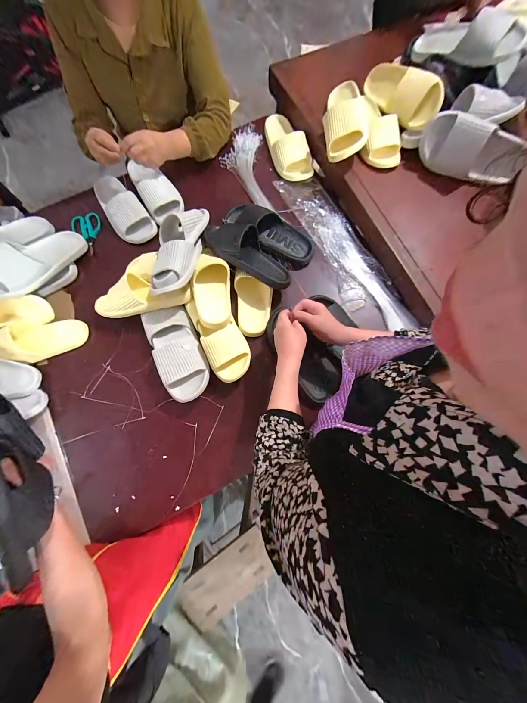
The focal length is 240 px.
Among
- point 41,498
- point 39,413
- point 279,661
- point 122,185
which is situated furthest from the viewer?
point 279,661

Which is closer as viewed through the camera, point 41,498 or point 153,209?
point 41,498

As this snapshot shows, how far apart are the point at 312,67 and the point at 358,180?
1.486ft

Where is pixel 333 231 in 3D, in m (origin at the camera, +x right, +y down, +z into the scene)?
(0.202, -0.347, 0.700)

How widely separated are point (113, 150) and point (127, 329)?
0.47m

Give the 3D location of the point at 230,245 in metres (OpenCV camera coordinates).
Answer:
(-0.085, -0.270, 0.616)

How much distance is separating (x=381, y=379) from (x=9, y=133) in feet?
9.18

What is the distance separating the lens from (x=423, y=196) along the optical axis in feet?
2.17

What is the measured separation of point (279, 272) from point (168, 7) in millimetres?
691

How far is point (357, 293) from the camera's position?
2.213 ft

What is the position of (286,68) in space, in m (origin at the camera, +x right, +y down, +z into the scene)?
(0.070, -0.880, 0.751)

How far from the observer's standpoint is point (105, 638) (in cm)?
33.8

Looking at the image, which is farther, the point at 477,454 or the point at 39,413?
the point at 39,413

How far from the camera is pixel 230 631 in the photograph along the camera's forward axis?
1177mm

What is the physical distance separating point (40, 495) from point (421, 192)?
3.361 ft

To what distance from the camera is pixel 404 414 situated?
182 millimetres

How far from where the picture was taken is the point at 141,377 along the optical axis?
24.81 inches

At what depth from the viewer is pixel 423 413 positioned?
0.559 feet

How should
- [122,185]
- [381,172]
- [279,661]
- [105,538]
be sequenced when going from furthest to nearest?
[279,661] > [122,185] > [381,172] > [105,538]

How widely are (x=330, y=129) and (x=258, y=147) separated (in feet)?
0.85

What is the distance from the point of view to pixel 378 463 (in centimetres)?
17.1

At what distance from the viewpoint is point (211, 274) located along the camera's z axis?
0.61m
